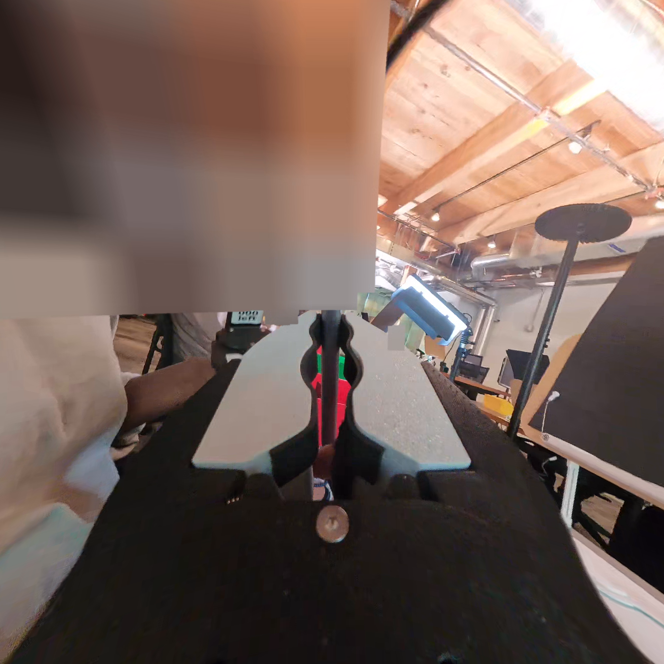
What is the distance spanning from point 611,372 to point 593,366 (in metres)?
0.031

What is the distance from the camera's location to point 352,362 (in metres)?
0.099

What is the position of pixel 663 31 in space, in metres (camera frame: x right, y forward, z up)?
(1.588, 1.336, 1.442)

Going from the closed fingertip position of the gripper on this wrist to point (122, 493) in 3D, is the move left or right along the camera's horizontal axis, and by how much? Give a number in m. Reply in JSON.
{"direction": "left", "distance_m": 0.043}

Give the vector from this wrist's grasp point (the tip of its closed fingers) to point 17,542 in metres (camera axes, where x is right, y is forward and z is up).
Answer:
(-0.206, 0.039, -0.147)

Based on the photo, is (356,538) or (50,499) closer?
(356,538)

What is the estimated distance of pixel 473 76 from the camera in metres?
2.471

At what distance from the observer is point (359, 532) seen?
49 mm

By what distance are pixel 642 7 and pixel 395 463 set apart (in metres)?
2.425

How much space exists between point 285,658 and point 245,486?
0.029m

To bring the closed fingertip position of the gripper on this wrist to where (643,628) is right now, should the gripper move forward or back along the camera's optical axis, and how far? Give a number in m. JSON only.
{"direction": "forward", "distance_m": 0.183}

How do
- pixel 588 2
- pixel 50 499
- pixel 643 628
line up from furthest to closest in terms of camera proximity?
pixel 588 2, pixel 643 628, pixel 50 499

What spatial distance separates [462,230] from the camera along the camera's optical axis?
4767 mm

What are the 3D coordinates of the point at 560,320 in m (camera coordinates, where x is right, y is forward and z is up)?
(3.839, 4.682, 0.189)

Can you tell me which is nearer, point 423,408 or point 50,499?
point 423,408

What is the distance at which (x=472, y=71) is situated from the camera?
7.986 feet

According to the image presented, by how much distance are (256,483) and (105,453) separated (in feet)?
1.165

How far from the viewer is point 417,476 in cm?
6.2

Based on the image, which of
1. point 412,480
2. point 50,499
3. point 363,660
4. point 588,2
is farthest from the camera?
point 588,2

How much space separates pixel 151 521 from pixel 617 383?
629 mm

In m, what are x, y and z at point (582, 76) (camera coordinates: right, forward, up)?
(1.776, 1.972, 1.808)

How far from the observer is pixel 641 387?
1.372 ft

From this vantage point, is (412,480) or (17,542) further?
(17,542)

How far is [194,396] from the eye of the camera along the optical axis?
0.080m

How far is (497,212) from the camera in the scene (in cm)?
415.8

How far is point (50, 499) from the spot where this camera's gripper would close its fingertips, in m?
0.273

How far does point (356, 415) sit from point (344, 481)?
4.6 centimetres
